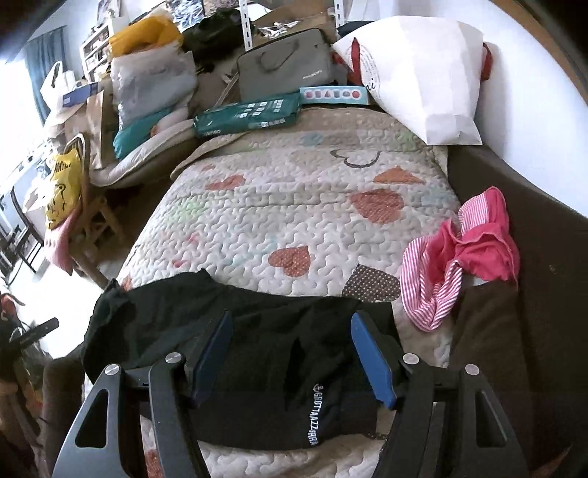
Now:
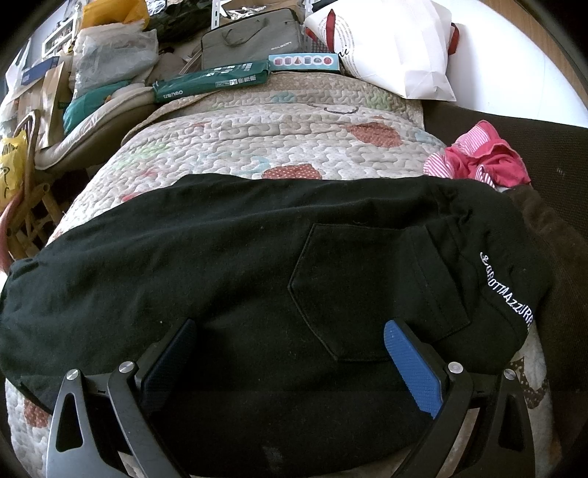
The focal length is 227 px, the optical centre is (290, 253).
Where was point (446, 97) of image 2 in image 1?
[470, 141]
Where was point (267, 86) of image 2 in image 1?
[297, 127]
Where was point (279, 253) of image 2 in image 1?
[254, 340]
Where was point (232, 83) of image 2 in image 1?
[263, 125]
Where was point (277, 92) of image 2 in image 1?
[306, 133]
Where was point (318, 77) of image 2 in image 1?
[346, 114]
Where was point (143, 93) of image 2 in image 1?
[185, 129]
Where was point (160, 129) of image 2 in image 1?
[201, 177]
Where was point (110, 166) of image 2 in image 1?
[161, 217]
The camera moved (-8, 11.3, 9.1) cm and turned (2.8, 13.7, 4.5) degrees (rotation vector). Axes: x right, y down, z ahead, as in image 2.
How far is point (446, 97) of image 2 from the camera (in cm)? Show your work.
Match in image 1: (470, 141)
Lens distortion: too large to triangulate
Estimated depth ≈ 34.1 cm
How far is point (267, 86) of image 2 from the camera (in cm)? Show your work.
Match in image 1: (297, 127)
Lens distortion: too large to triangulate
Estimated depth ≈ 46.2 cm
